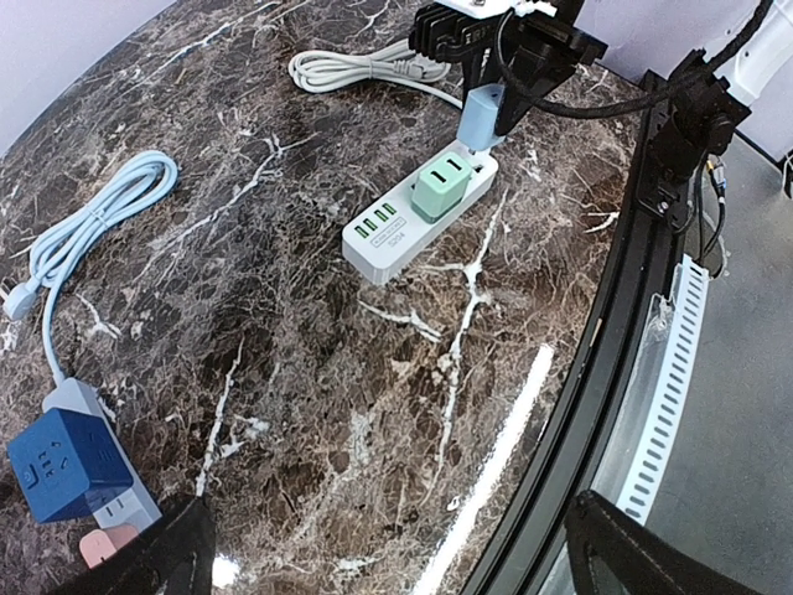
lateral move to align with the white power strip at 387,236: 0.003 m left
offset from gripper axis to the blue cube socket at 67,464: 0.198 m left / 0.085 m down
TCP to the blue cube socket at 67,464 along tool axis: 0.075 m
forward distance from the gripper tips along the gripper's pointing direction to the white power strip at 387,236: 0.258 m
